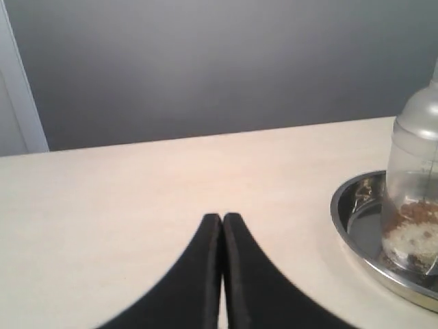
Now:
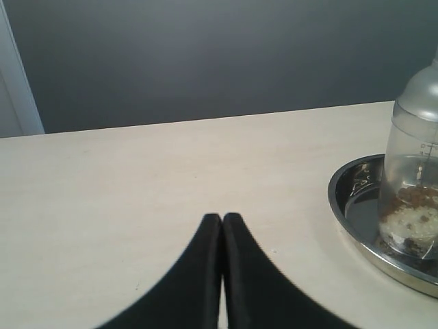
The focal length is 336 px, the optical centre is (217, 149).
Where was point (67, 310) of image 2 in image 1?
out of view
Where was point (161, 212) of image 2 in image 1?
[166, 228]
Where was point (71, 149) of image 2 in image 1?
[77, 165]
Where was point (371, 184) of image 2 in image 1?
[373, 200]
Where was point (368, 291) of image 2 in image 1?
[372, 308]
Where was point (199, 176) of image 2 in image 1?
[203, 191]
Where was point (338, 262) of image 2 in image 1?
[342, 278]
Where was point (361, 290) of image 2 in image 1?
[365, 306]
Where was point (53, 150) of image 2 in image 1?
[59, 165]
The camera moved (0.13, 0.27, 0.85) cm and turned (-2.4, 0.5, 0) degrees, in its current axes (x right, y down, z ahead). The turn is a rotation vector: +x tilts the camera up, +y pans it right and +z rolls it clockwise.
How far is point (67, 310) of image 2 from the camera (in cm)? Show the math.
Same point in image 1: out of view, so can't triangulate
Depth ≈ 32.2 cm
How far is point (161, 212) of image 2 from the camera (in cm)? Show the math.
Same point in image 1: (166, 228)
Lens distortion: small
With the camera's turn undone = (166, 228) rotated by (2.4, -0.5, 0) degrees = (163, 213)
Shift in x = 163 − 161 = 2 px, too small to triangulate
Depth ≈ 44.6 cm
